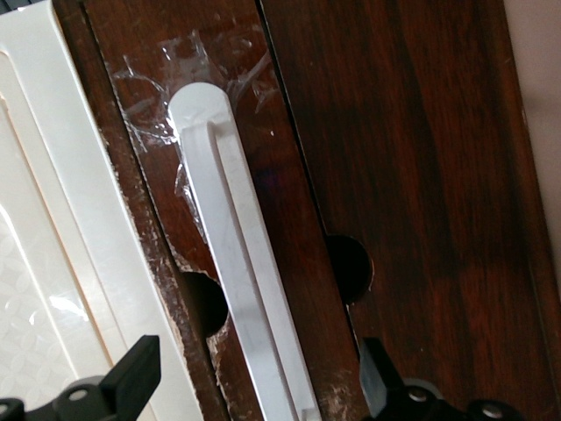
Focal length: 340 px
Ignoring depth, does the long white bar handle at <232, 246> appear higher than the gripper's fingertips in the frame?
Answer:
yes
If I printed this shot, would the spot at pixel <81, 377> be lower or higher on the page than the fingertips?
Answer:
lower
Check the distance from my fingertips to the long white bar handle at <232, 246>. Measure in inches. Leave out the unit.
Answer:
1.7
